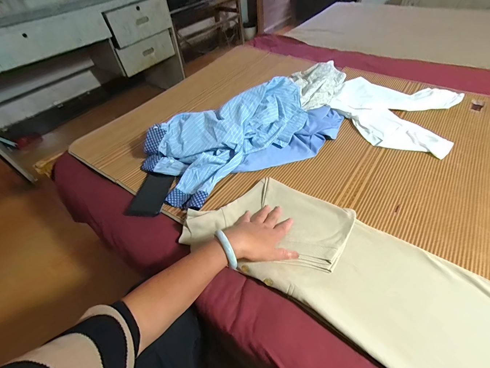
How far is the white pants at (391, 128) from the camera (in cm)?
79.4
